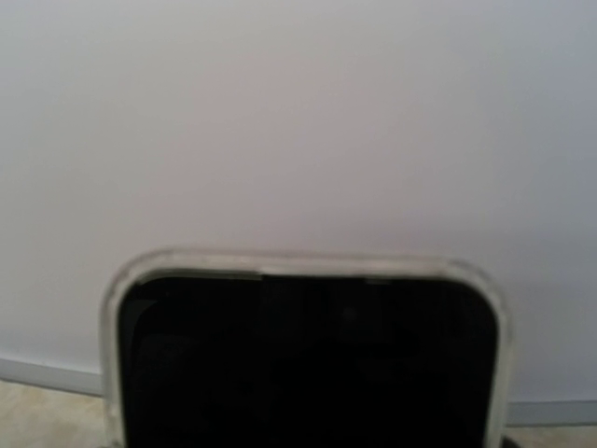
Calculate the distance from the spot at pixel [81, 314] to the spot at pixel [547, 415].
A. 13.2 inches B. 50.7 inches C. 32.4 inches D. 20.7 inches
A
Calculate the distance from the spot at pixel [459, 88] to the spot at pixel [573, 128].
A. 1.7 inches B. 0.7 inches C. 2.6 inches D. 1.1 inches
C
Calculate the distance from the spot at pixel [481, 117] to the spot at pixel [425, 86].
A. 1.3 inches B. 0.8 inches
A
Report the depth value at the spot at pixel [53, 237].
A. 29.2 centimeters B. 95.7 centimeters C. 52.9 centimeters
A
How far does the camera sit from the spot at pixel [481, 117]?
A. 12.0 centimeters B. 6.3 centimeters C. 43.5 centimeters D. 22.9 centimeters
D
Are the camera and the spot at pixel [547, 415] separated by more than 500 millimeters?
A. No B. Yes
A
